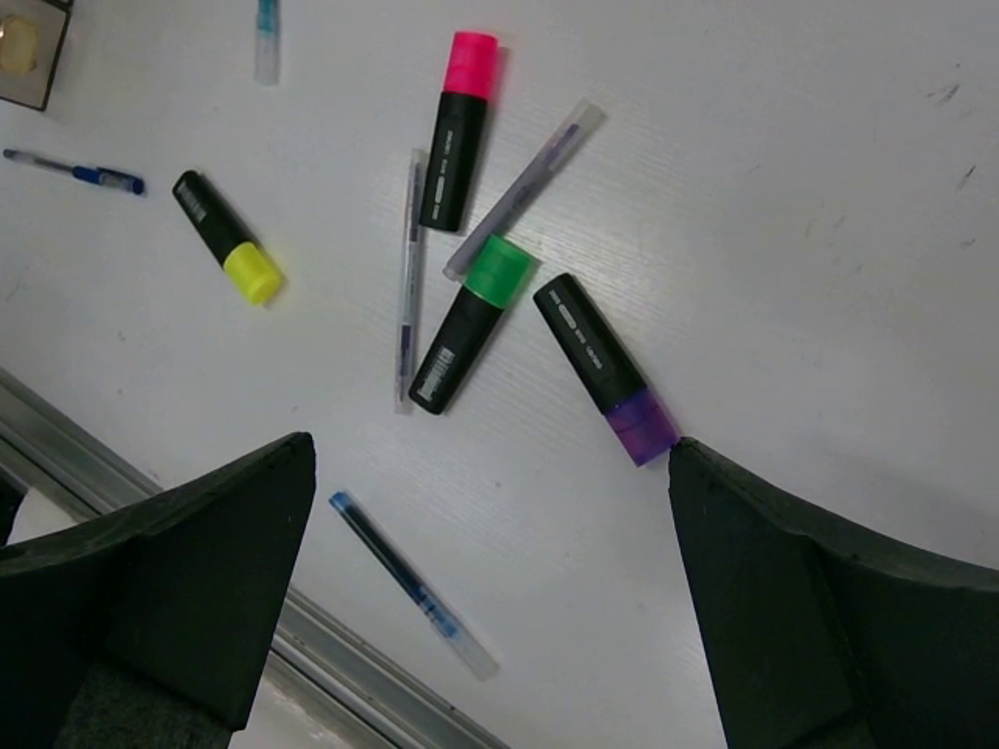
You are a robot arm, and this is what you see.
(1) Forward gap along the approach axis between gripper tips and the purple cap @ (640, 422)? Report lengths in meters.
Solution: 0.095
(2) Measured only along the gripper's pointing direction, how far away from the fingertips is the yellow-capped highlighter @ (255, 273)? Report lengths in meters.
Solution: 0.212
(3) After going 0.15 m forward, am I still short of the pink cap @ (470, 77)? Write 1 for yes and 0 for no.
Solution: 1
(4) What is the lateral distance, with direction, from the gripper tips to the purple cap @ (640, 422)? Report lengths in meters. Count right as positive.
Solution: 0.068
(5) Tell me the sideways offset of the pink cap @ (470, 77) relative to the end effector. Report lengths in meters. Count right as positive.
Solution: -0.019
